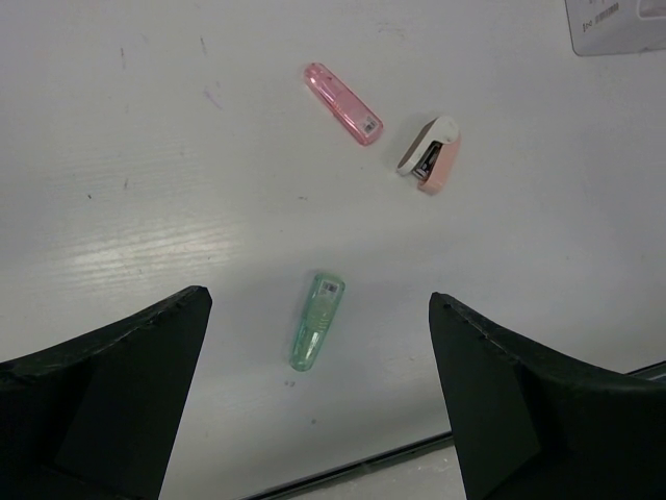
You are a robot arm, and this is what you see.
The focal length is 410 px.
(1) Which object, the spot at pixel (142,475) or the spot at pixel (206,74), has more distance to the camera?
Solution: Farther: the spot at pixel (206,74)
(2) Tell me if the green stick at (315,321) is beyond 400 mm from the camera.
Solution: Nope
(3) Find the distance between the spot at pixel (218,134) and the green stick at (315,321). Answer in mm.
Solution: Somewhere around 176 mm.
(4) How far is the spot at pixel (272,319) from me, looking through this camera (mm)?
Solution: It's about 347 mm away.
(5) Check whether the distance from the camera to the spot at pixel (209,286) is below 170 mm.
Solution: Nope
